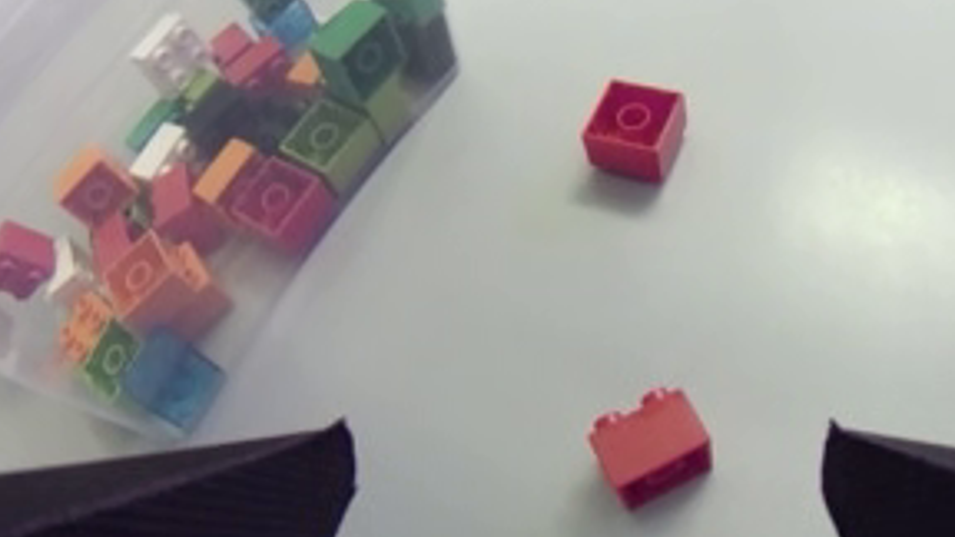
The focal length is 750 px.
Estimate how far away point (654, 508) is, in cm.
23.2
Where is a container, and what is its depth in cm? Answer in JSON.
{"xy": [97, 137], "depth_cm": 18.9}
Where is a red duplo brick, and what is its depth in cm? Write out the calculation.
Position in the image: (651, 442)
Edges: (604, 470), (698, 421)
Apparent size = √((698 - 604)² + (470 - 421)²) = 106 px
Physical size ≈ 3.1 cm
Distance = focal length × physical size / apparent size = 750 × 3.1 / 106 = 21.9 cm
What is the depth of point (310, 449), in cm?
9.3
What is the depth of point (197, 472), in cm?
6.8
